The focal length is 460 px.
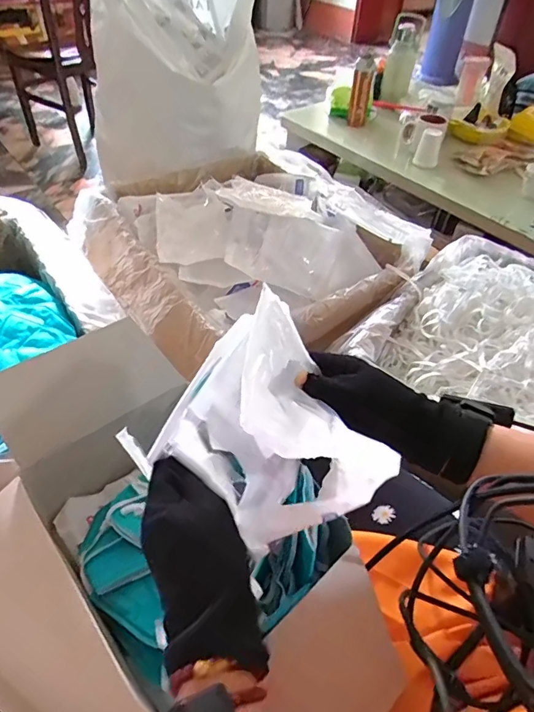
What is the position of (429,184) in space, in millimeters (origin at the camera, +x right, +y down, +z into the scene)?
(477, -502, 1353)

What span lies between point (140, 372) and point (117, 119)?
78.8 cm

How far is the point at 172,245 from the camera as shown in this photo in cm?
78.8

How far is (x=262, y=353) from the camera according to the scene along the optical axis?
347 mm

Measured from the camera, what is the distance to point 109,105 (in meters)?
1.008

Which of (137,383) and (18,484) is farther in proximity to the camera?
(137,383)

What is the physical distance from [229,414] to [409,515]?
0.276m

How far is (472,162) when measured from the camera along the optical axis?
1.337 metres

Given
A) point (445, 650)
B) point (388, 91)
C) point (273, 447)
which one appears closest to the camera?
point (273, 447)

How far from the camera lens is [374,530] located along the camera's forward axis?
497 millimetres

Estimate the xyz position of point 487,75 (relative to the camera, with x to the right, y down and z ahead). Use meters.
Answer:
(0.672, -0.853, 1.407)

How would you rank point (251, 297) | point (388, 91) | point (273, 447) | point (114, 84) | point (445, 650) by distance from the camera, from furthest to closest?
1. point (388, 91)
2. point (114, 84)
3. point (251, 297)
4. point (445, 650)
5. point (273, 447)

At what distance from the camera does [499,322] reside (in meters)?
0.704

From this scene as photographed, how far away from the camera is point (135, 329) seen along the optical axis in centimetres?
46.5

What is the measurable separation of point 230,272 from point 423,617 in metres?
0.559

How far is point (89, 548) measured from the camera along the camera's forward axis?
1.456 ft

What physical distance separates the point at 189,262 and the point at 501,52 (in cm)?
121.3

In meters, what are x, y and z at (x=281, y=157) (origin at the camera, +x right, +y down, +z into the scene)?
(0.033, -0.450, 1.048)

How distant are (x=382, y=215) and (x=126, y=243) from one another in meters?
0.494

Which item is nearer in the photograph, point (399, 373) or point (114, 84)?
point (399, 373)

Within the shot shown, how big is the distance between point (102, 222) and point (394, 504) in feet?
2.314

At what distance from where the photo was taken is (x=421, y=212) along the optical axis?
134.8cm
